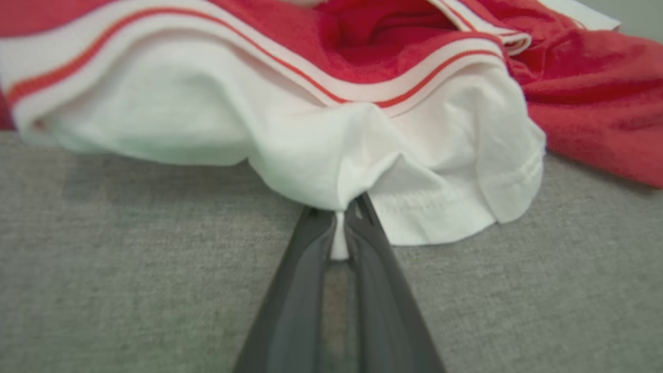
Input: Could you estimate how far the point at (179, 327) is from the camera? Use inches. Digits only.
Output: 2.9
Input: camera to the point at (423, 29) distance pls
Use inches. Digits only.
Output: 4.3
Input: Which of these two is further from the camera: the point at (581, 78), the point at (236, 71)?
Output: point at (581, 78)
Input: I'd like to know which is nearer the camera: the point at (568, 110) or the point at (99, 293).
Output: point at (99, 293)
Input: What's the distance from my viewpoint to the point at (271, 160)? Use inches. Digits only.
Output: 3.0
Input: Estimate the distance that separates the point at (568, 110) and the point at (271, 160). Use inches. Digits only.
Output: 5.3
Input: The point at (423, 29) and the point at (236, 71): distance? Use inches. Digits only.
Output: 3.1
